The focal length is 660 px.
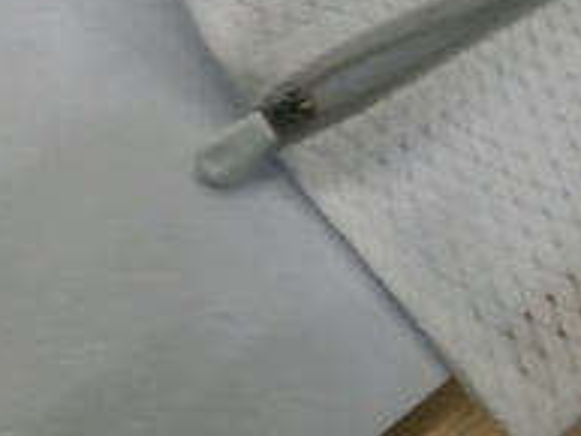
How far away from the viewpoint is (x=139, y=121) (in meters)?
0.157

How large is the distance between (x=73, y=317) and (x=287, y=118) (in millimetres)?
68

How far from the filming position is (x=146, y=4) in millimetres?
174

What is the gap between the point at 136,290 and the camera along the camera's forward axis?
5.44 inches

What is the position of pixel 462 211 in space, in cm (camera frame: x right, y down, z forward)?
(3.9, -0.1, 15.5)

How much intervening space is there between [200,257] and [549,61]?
0.106m

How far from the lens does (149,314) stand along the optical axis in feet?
0.446

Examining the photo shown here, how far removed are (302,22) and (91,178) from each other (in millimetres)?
71

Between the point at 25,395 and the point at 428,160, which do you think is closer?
the point at 25,395

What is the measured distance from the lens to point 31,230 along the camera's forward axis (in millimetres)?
141

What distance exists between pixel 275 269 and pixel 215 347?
0.072 feet

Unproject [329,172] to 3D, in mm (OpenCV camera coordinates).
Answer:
(9, -11, 155)

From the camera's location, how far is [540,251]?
0.505 feet

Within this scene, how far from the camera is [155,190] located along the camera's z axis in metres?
0.149

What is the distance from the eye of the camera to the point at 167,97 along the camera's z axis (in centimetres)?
16.1

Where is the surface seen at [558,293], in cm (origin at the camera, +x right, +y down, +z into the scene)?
(5.9, 1.7, 15.1)

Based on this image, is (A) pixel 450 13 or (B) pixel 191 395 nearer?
(B) pixel 191 395

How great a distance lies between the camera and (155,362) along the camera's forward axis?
0.434 feet

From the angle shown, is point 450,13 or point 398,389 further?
point 450,13

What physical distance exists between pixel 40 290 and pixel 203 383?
0.040m

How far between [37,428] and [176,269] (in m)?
0.042
